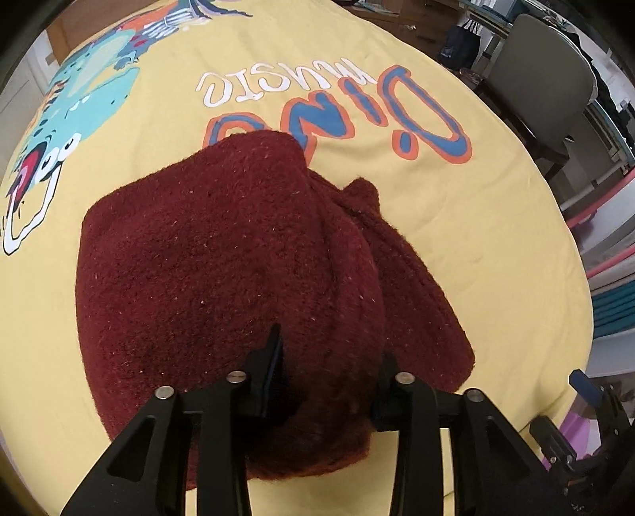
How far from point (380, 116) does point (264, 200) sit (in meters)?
0.228

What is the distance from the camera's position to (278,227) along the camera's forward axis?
114 millimetres

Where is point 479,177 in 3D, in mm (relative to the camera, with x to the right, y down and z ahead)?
(202, -114, 244)

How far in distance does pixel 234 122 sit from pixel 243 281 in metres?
0.214

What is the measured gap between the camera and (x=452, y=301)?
0.196 m

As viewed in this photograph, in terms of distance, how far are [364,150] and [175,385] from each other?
0.251 meters

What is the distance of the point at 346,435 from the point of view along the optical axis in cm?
7.9

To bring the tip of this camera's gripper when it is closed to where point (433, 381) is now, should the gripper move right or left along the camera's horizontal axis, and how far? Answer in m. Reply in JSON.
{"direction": "right", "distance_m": 0.065}

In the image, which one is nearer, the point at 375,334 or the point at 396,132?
the point at 375,334

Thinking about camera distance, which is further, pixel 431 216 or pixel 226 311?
pixel 431 216

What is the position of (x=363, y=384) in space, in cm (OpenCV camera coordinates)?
(1.7, 4.5, 8.5)

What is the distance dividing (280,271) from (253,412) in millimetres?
61

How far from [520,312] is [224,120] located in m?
0.401

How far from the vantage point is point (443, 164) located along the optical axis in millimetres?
237

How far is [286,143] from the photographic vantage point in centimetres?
14.0

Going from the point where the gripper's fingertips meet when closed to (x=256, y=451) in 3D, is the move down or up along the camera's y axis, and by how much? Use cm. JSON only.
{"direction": "down", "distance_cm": 3.7}

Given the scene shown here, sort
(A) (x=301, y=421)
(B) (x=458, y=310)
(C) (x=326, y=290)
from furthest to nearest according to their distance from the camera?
1. (B) (x=458, y=310)
2. (C) (x=326, y=290)
3. (A) (x=301, y=421)

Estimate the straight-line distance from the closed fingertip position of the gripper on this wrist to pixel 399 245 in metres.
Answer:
0.071

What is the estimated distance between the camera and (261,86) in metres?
0.256

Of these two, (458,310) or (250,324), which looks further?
(458,310)

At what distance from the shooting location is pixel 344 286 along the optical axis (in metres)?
0.105

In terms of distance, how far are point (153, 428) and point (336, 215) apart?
12.8cm

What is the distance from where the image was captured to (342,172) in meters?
0.219

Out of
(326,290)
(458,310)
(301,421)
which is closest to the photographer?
(301,421)

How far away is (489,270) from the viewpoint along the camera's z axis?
0.210m

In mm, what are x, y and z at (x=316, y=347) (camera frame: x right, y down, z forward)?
(-1, 33, 96)

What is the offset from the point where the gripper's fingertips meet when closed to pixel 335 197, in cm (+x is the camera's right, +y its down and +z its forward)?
(1.1, -8.0, 2.1)
